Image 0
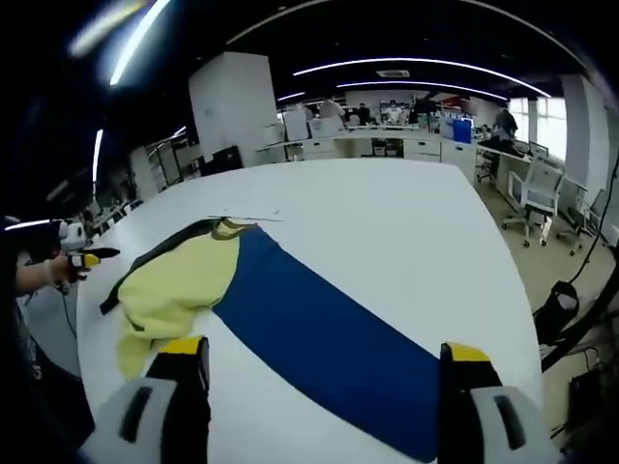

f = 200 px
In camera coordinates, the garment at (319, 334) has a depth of 0.195 m.
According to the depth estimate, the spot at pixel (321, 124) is 1.987 m from the camera.
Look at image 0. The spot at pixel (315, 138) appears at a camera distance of 2.066 m.
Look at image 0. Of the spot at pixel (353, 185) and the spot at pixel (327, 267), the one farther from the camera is the spot at pixel (353, 185).
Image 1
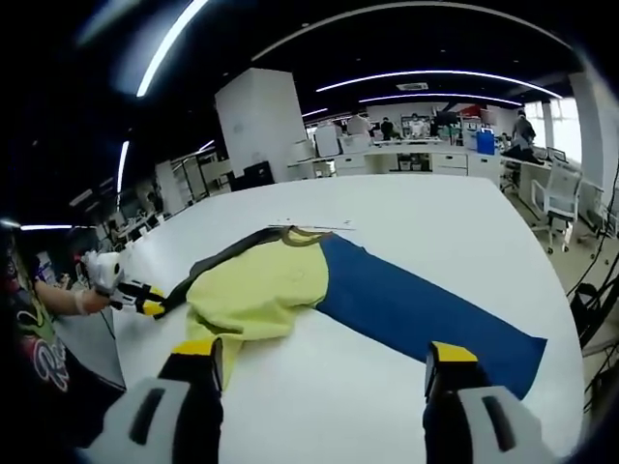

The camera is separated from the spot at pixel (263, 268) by 0.391 m.
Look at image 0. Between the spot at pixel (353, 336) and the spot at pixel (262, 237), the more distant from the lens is the spot at pixel (262, 237).
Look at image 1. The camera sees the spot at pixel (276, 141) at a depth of 2.627 m.
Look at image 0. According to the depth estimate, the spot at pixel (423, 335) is 0.172 m from the camera.
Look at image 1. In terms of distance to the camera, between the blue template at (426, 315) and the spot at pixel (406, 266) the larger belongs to the spot at pixel (406, 266).
